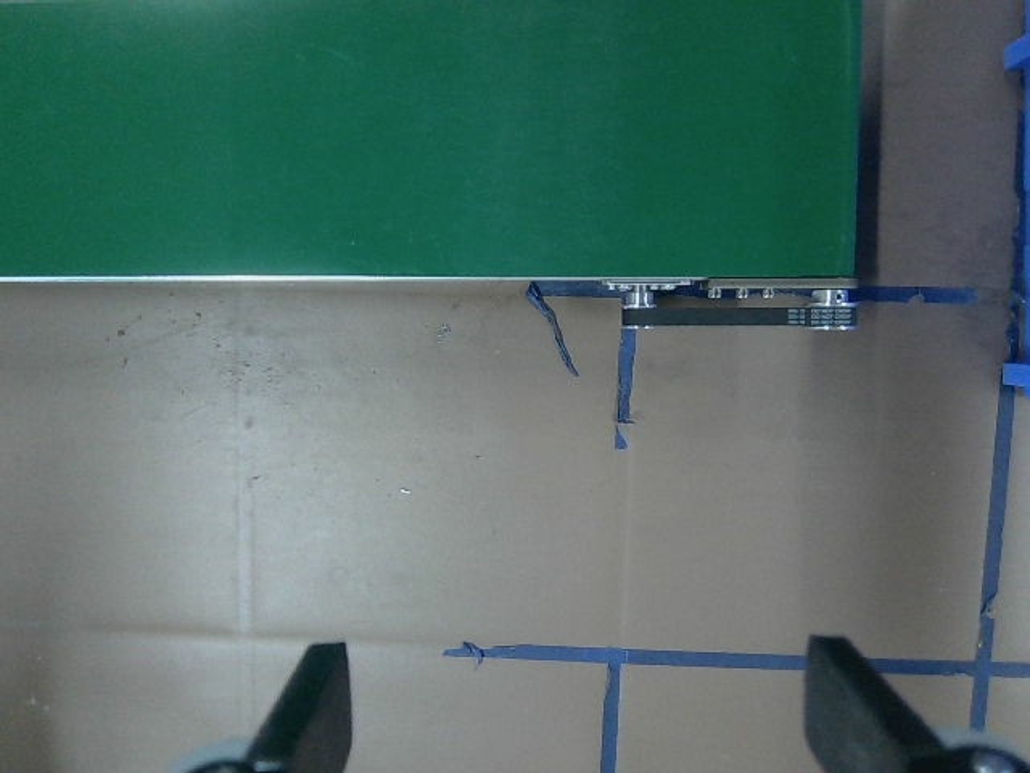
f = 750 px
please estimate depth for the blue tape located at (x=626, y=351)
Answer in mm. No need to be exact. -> The camera is 475 mm from the blue tape located at (x=626, y=351).
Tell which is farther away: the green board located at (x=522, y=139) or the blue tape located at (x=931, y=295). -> The blue tape.
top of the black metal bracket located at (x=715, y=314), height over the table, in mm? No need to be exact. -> It reaches 69 mm.
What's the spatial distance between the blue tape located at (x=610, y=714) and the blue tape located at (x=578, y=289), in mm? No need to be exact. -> It's about 279 mm.
